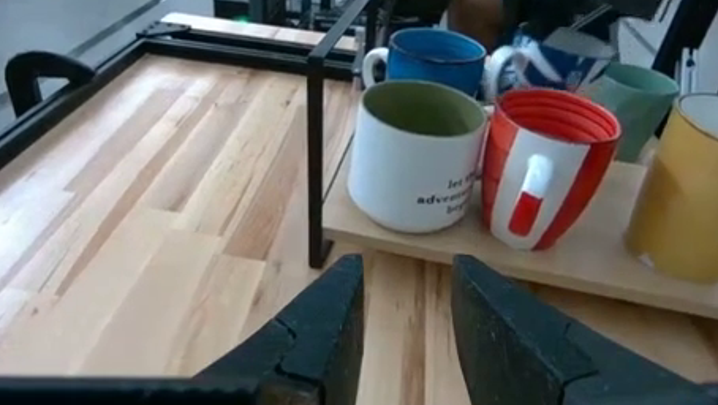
Taking depth into account, what's the distance between point (676,230) and point (317,230)?
Answer:
26.6 cm.
Taking depth into account, what's the distance between point (269,274) and point (188,195)?
Answer:
13.1 cm.
Taking depth into account, what's the distance between point (287,0) and point (546,323)?
Answer:
246.5 cm.
Please determine whether point (269,274) is closer to the camera than point (188,195). Return a boolean.
Answer:
True
What's the depth of point (317,230) in this frame?
Answer:
40.6 cm.
